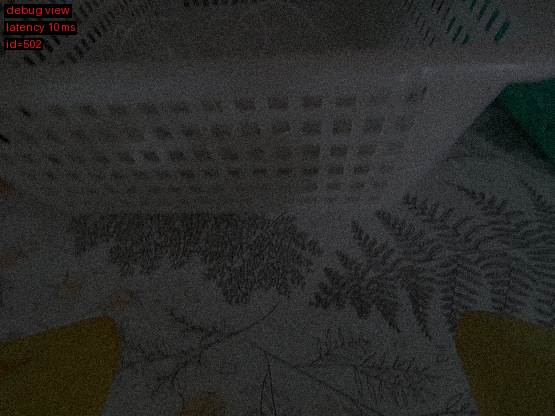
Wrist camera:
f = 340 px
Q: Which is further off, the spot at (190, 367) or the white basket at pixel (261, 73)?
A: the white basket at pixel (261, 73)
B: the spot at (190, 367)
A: B
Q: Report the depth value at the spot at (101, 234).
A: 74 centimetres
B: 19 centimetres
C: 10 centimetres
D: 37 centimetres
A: B
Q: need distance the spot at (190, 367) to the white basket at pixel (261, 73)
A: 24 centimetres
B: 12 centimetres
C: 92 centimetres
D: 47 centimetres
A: B
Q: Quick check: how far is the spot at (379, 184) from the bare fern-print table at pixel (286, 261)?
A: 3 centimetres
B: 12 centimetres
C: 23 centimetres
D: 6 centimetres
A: D
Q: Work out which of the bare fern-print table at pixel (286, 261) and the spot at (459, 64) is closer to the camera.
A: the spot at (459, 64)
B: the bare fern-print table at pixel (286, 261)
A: A
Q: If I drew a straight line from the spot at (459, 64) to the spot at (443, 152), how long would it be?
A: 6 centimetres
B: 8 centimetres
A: A
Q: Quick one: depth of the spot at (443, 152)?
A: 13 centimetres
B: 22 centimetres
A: A
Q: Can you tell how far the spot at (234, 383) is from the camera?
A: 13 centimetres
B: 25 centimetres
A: A
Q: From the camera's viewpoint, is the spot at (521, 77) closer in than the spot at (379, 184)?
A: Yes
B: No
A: A
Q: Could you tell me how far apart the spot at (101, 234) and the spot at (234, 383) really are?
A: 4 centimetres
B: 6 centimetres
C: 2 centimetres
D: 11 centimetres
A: D
